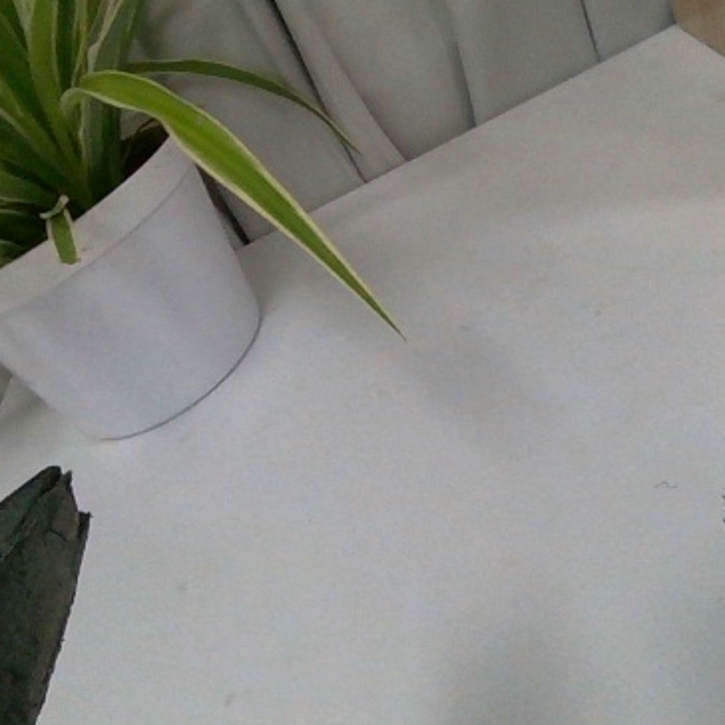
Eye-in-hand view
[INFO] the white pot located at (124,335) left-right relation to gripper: left
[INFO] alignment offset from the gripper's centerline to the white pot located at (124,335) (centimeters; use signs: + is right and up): [-11, -14]
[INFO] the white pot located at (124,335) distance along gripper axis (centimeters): 29
